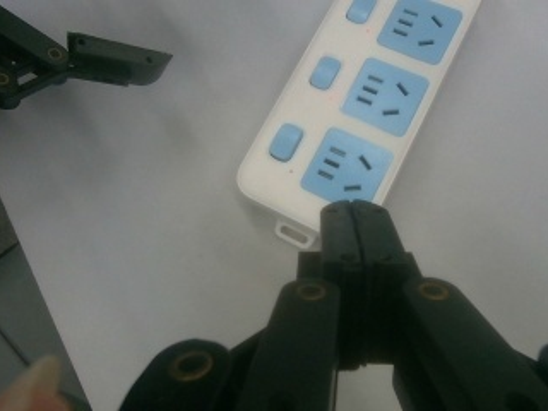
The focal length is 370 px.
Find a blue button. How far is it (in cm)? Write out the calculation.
Position in the image: (286, 141)
Edge pixels: (276, 157), (295, 125)
Apparent size = √((295 − 276)² + (157 − 125)²) = 37 px
Actual size ≈ 1.9 cm
Depth = focal length × actual size ÷ apparent size = 370 × 1.9 ÷ 37 = 19.0 cm
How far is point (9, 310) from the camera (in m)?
0.243
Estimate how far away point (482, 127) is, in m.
0.204
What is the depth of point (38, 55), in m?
0.147
